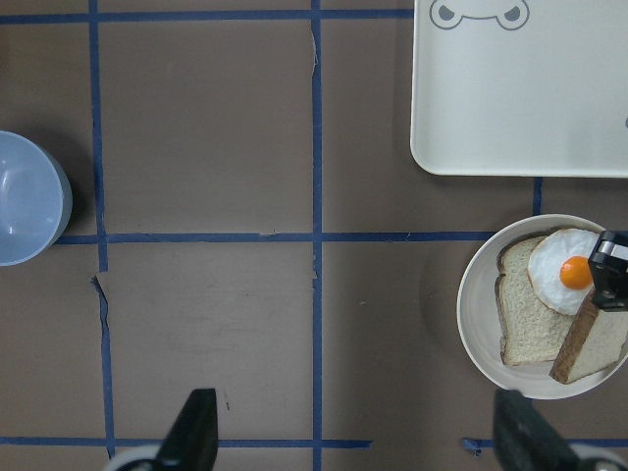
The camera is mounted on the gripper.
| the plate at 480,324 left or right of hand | right |
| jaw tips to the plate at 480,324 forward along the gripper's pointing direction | 0.333 m |
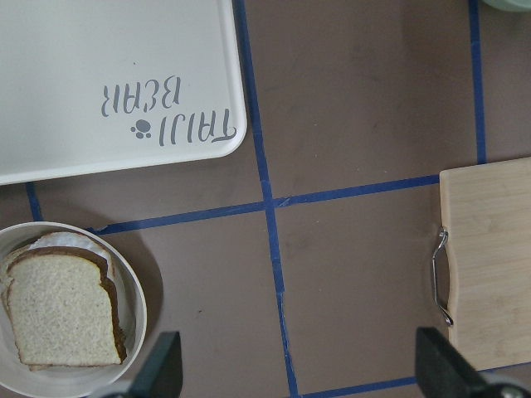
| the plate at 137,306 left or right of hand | left |
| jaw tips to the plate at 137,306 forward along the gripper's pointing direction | 0.251 m |
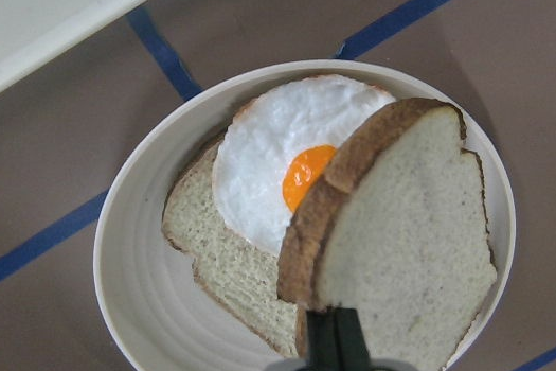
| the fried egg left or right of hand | left |
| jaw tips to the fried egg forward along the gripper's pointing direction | 0.054 m |
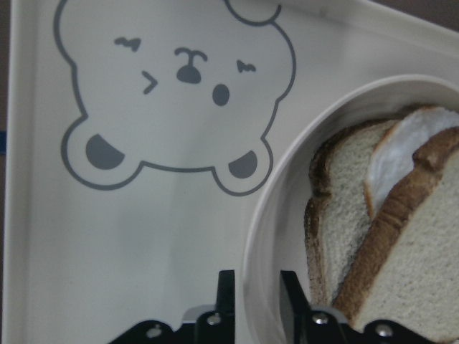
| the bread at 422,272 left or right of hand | right |
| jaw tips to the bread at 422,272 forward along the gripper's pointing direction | 0.036 m |
